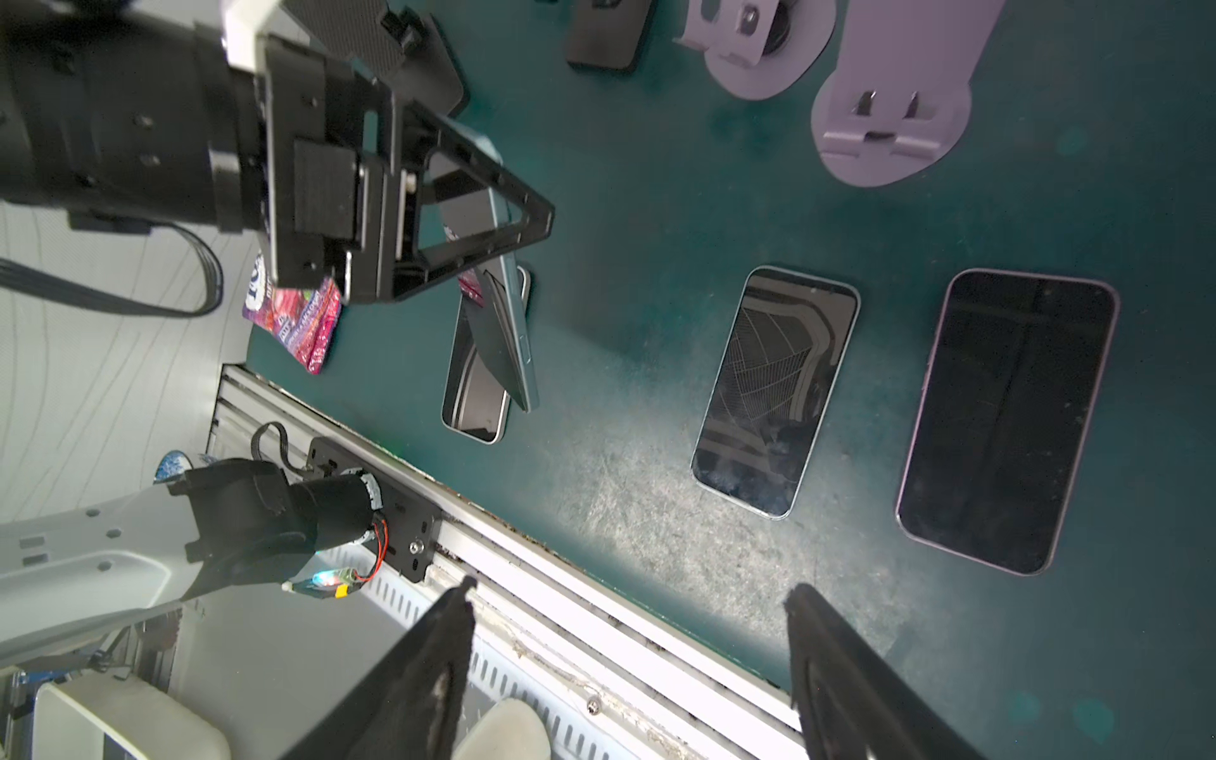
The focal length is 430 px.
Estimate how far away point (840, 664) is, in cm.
7.1
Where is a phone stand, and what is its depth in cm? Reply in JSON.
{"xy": [888, 125], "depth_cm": 22.6}
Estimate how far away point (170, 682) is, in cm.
58.7
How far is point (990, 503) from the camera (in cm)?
23.1
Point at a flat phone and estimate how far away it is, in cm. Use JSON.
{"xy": [777, 387], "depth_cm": 28.1}
